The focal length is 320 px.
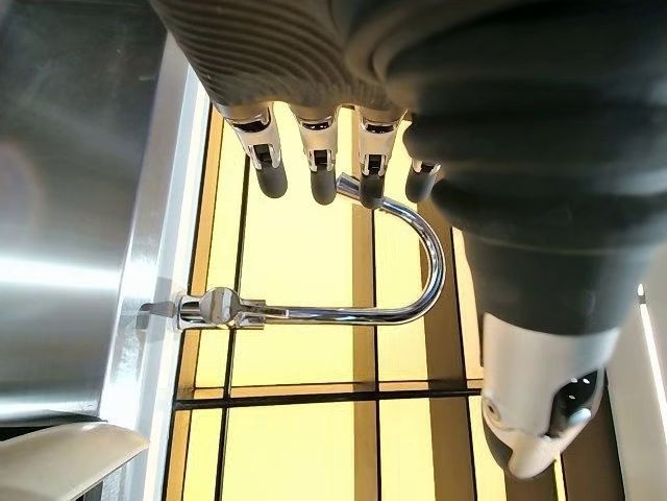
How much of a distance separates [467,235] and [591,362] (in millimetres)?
38

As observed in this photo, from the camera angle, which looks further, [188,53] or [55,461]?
[55,461]

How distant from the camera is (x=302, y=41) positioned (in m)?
0.07

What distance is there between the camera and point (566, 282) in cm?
6.5

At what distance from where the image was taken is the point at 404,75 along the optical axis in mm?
60

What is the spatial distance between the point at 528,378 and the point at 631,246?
3.5 centimetres

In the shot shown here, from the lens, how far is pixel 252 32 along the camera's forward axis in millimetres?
70

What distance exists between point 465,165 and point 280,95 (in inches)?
2.28

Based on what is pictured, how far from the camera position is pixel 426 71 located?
5.7 cm

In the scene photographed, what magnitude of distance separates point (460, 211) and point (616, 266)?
0.099 ft

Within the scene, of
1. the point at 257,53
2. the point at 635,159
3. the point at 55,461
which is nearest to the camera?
the point at 635,159

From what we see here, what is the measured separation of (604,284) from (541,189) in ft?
0.08

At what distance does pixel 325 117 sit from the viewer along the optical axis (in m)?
0.13

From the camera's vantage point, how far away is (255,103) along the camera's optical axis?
0.10 metres

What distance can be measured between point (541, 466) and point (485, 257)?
70 mm

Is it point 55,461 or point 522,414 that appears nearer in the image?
point 522,414

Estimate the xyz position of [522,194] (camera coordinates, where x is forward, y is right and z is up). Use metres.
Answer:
(0.061, 0.034, 0.014)

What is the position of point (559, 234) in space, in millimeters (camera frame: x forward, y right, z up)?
(61, 41, 7)

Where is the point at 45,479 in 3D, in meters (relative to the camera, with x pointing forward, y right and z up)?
(0.140, -0.128, -0.091)

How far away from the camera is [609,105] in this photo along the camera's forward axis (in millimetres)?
49

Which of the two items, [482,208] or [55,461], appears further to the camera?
[55,461]

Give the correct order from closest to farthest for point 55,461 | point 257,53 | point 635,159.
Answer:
point 635,159, point 257,53, point 55,461

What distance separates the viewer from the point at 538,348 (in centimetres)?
7.3
